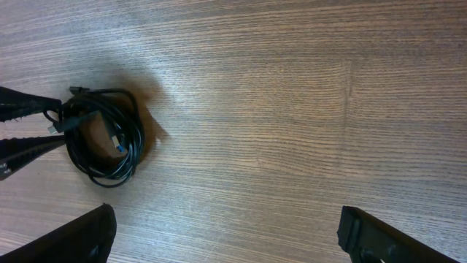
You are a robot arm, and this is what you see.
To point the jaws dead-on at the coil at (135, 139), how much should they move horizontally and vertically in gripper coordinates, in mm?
102 millimetres to the left and 40 millimetres down

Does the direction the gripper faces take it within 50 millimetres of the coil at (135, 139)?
nope

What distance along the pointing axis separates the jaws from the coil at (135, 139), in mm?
about 151 millimetres

